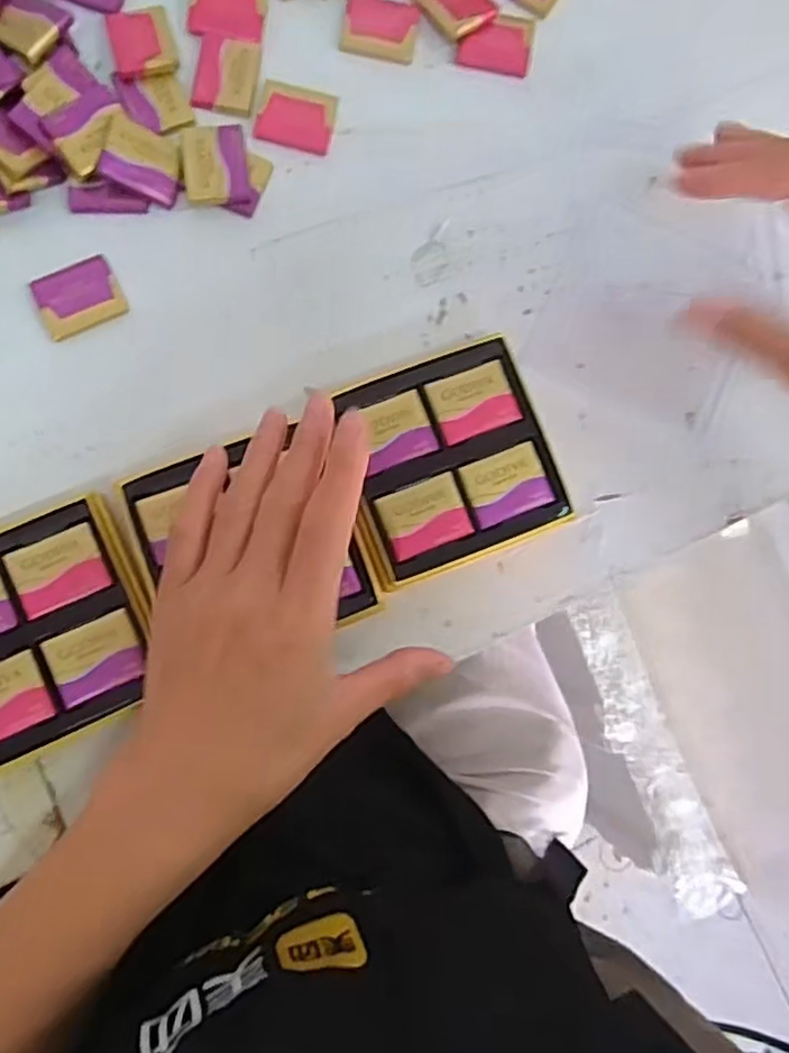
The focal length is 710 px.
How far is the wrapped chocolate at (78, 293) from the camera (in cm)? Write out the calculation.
Edges: (38, 315), (118, 282)
True size ≈ 4.3 cm
Apparent size = √((118 − 38)² + (315 − 282)²) = 87 px
Distance from the camera = focal length × true size / apparent size = 710 × 4.3 / 87 = 35.1 cm
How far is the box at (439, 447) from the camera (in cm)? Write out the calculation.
Edges: (362, 514), (549, 444)
True size ≈ 9.7 cm
Apparent size = √((549 − 362)² + (514 − 444)²) = 200 px
Distance from the camera = focal length × true size / apparent size = 710 × 9.7 / 200 = 34.4 cm
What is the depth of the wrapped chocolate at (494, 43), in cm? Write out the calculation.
Edges: (456, 45), (530, 60)
True size ≈ 4.0 cm
Apparent size = √((530 − 456)² + (60 − 45)²) = 76 px
Distance from the camera = focal length × true size / apparent size = 710 × 4.0 / 76 = 37.4 cm
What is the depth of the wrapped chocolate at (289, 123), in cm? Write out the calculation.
Edges: (257, 109), (334, 129)
True size ≈ 4.1 cm
Apparent size = √((334 − 257)² + (129 − 109)²) = 80 px
Distance from the camera = focal length × true size / apparent size = 710 × 4.1 / 80 = 36.4 cm
